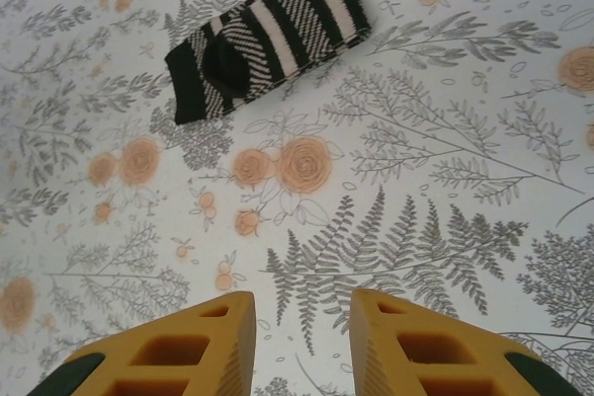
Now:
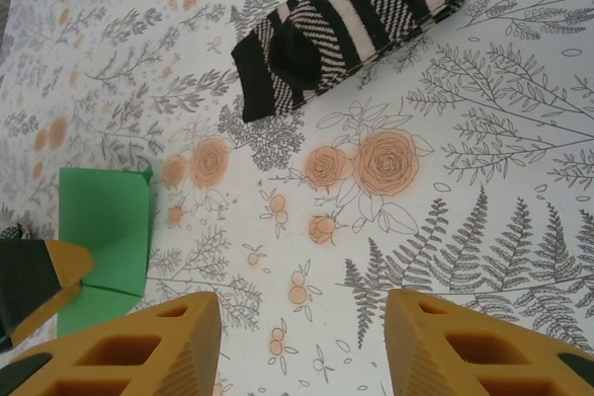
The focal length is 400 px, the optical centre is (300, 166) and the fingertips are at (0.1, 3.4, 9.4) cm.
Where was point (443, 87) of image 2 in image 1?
[353, 102]
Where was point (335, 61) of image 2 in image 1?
[263, 74]
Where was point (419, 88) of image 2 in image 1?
[333, 102]
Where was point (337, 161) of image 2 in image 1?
[262, 162]
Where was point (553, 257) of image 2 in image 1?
[430, 241]
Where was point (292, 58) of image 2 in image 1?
[224, 68]
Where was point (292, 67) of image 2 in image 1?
[224, 76]
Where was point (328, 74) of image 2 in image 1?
[256, 85]
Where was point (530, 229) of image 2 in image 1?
[415, 219]
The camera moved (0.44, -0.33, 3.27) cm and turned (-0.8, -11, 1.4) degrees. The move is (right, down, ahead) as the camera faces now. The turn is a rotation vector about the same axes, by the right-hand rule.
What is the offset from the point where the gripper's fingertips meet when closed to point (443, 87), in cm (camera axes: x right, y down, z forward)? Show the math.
Match in image 1: (353, 102)
Lens distortion: small, but the shift is too small to rely on once the turn is undone
Estimated depth ~ 22.5 cm
Right of the camera = (x - centre x) * depth / focal length = (443 - 300) * 22.5 / 400 = 8.0 cm
Down from the camera = (y - centre y) * depth / focal length = (87 - 166) * 22.5 / 400 = -4.4 cm
From the fingertips = (right, down, depth) - fingertips = (8.0, -4.4, 22.5) - (0.1, 3.4, 9.4) = (7.9, -7.8, 13.1) cm
Between the fingers? no
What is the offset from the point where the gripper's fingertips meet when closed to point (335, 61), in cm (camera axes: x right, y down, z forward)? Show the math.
Match in image 1: (263, 74)
Lens distortion: small
Corrected for the turn = (263, 74) rotated by (0.8, 11, -1.4) degrees = (338, 68)
Disparity in y = 68 - 61 = 7 px, too small to triangulate
Estimated depth ~ 25.1 cm
Right of the camera = (x - centre x) * depth / focal length = (335 - 300) * 25.1 / 400 = 2.2 cm
Down from the camera = (y - centre y) * depth / focal length = (61 - 166) * 25.1 / 400 = -6.6 cm
From the fingertips = (right, down, depth) - fingertips = (2.2, -6.6, 25.1) - (0.1, 3.4, 9.4) = (2.1, -10.0, 15.7) cm
Between the fingers? no
